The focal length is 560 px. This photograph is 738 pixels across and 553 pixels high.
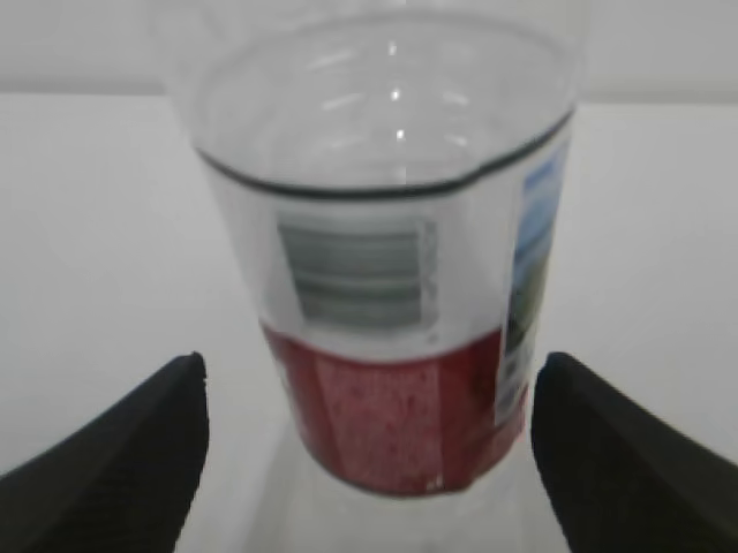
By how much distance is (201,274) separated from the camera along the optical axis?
0.246 meters

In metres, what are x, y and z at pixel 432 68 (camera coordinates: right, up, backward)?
(0.037, 0.114, -0.345)

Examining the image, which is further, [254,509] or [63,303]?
[63,303]

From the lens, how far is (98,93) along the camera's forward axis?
0.415m

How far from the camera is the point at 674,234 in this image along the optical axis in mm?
237

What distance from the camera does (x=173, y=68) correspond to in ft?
1.274

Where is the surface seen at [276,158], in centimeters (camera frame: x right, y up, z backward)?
(-5.2, 5.3, -30.9)

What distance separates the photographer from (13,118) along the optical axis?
1.219 ft

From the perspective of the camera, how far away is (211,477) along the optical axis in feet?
0.578

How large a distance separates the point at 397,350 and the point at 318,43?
0.302 m

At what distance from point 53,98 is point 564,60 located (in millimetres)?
334

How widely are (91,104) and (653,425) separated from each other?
0.391 meters

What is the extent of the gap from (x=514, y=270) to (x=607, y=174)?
81mm

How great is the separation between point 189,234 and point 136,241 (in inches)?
0.98

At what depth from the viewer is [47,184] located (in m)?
0.309

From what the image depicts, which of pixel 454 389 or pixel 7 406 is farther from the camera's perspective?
pixel 7 406

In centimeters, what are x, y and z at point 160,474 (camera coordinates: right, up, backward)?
(-3.2, -3.4, -8.8)

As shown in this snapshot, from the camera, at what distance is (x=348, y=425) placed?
11.2cm

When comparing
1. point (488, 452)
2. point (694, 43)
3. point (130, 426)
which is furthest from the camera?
point (694, 43)

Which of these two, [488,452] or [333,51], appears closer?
[488,452]

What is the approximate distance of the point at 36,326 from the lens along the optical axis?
0.761ft

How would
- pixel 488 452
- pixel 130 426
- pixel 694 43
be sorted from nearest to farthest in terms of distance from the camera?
pixel 130 426 < pixel 488 452 < pixel 694 43

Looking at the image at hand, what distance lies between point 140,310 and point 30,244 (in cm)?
8.3
